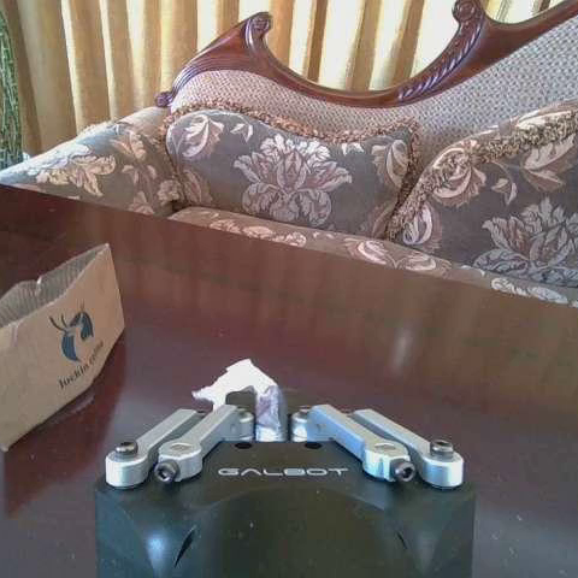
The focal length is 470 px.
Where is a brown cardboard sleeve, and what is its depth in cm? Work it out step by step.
Pixel: (39, 343)
Endpoints: (8, 292), (88, 387)
Apparent span = sqrt((88 - 8)**2 + (387 - 292)**2) = 124 px
Physical span ~ 6.2 cm
Depth = focal length * physical span / apparent span = 470 * 6.2 / 124 = 23.5 cm
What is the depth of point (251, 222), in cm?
130.5
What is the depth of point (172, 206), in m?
1.388
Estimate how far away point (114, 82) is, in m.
2.158
